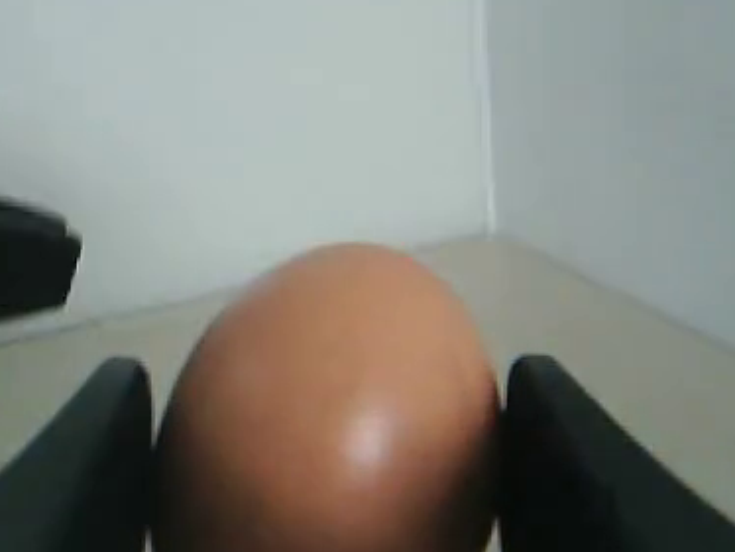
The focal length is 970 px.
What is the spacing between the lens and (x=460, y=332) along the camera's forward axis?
11.8 centimetres

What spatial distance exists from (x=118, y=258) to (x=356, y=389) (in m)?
0.63

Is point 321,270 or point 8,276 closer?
point 321,270

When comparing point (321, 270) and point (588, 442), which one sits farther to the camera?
point (321, 270)

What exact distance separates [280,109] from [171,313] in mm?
174

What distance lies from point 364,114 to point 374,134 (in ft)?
0.06

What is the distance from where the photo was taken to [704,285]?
0.63 meters

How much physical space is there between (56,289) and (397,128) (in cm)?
57.3

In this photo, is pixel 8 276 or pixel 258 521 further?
pixel 8 276

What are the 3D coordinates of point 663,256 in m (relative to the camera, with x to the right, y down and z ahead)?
(0.196, -0.014, 0.655)

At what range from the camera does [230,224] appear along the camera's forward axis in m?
0.74

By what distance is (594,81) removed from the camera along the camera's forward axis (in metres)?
0.67

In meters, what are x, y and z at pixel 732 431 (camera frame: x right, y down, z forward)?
(0.194, 0.081, 0.540)

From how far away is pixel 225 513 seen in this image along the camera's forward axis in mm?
105

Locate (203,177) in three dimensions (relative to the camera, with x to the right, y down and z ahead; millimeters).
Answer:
(-123, -73, 717)

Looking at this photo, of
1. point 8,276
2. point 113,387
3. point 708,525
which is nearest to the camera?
point 708,525

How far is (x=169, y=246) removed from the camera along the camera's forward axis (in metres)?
0.73

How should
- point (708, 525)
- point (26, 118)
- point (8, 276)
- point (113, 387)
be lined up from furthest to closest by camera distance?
1. point (26, 118)
2. point (8, 276)
3. point (113, 387)
4. point (708, 525)

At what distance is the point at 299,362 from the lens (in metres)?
0.11

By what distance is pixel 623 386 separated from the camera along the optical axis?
0.59 meters

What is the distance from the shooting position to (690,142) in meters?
0.60
